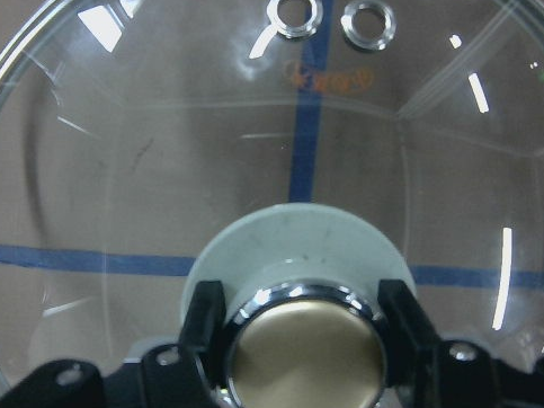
[request] From the brass-coloured knob @ (305, 372), how far is the point at (54, 269)?
[reply] roughly 135mm
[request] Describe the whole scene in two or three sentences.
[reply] A transparent, lid-like object fills most of the view, with a round tan-topped knob near the bottom between two black gripper fingers. Through it you can see a grey-brown surface with blue lines that cross beneath a pale disc. Two shiny metal rings sit near the top, with faint orange lettering just below them, and bright reflections show on the clear surface.
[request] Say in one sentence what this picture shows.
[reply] A close view from above of a clear, shiny lid-like object with a round knob between black gripper fingers, over a grey surface marked with blue lines.
[request] Measured from the camera, is the point at (54, 269) farther than the point at (347, 307)? Return a boolean.
[reply] True
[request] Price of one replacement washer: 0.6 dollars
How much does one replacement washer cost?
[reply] One replacement washer costs 0.6 dollars.
[request] Looking at this photo, is the point at (41, 392) farther from the camera than the brass-coloured knob @ (305, 372)? Return a boolean.
[reply] False
